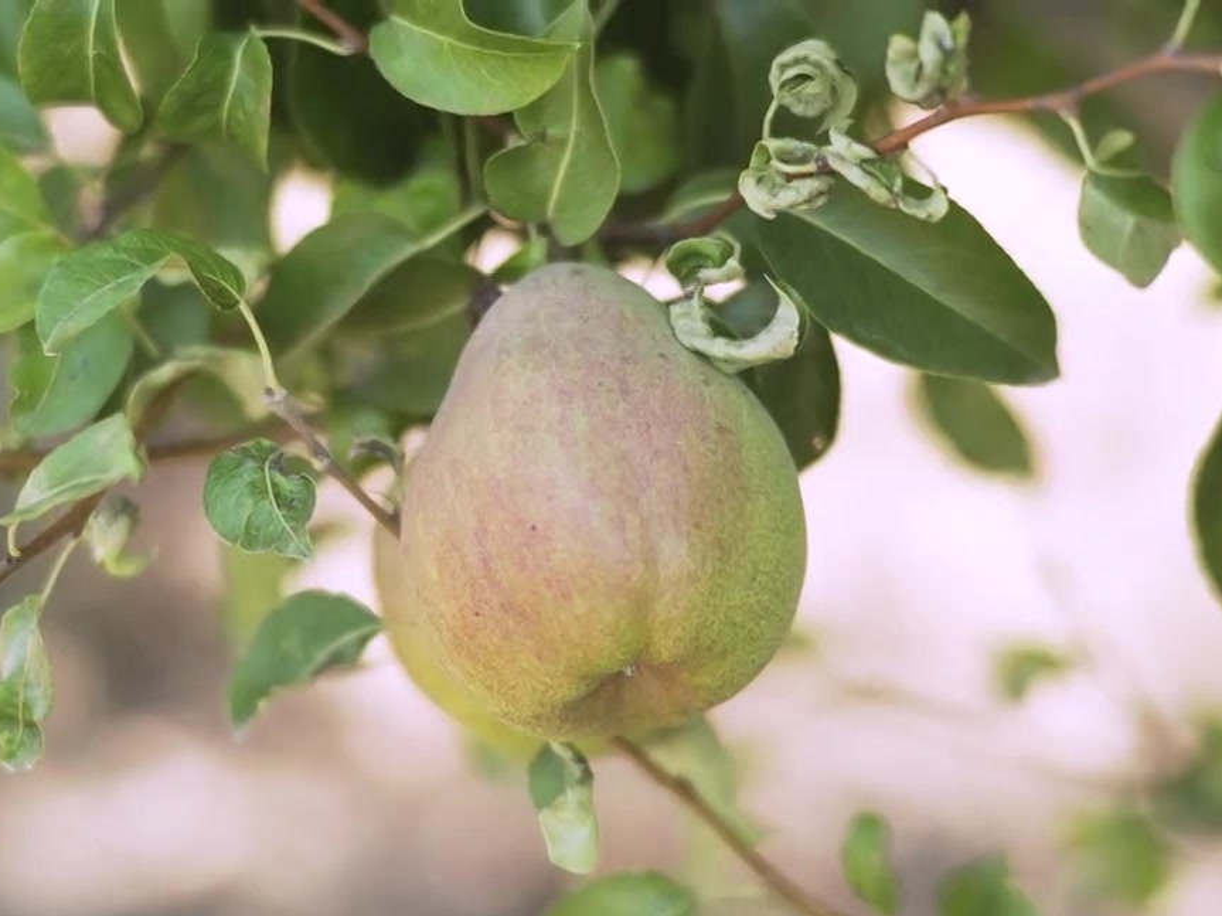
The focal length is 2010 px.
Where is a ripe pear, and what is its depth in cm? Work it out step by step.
Location: (599, 517)
Edge pixels: (552, 266), (639, 735)
Size in pixels = sqrt((639 - 552)^2 + (735 - 266)^2) = 477 px
Real size ≈ 8.2 cm
Distance from the camera = focal length * real size / size in pixels = 2010 * 8.2 / 477 = 34.6 cm
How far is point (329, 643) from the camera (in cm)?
41.0
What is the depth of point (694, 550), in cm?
33.6
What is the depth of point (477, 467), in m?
0.34
